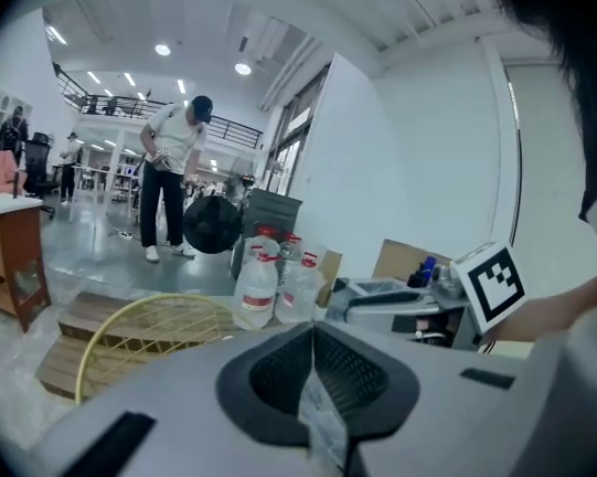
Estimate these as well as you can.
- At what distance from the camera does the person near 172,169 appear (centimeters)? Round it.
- about 128 cm
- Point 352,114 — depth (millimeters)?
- about 1520 mm
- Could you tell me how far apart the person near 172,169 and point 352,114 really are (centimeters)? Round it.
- about 189 cm
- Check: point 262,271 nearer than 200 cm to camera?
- yes
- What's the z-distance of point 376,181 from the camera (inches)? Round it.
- about 46 in
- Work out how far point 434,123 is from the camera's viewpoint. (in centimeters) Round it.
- about 77 cm
